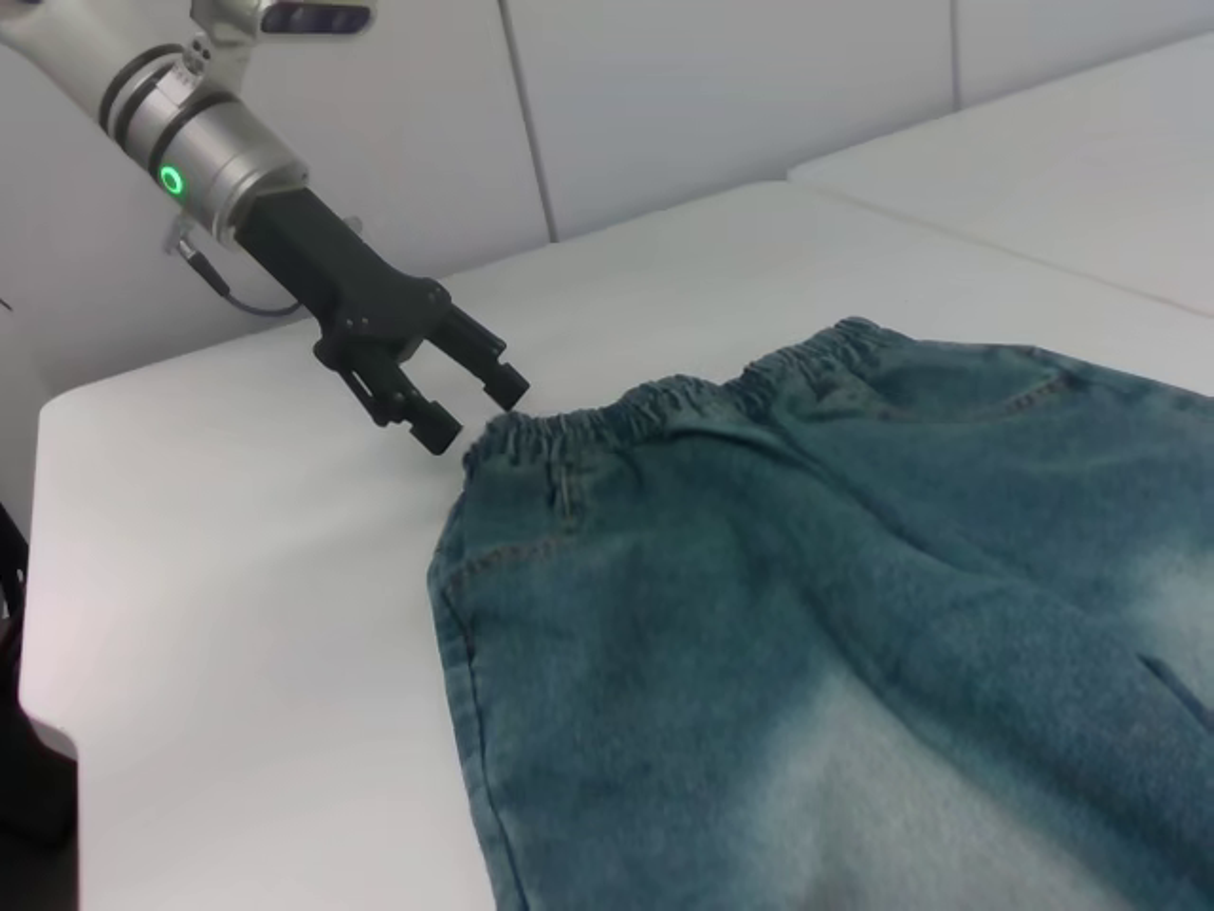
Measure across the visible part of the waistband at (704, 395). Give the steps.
True span: about 23.7 cm
Endpoints: (465, 462), (907, 339)
Span in pixels = sqrt((907 - 465)^2 + (462 - 339)^2) = 459 px
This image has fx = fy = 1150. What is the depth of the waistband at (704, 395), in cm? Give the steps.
Depth = focal length * true span / span in pixels = 1150 * 23.7 / 459 = 59.4 cm
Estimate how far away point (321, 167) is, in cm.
82.7
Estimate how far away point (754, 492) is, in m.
0.51
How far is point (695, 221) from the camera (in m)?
0.89
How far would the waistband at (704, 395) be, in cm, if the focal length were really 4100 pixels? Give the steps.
Depth = focal length * true span / span in pixels = 4100 * 23.7 / 459 = 211.7 cm
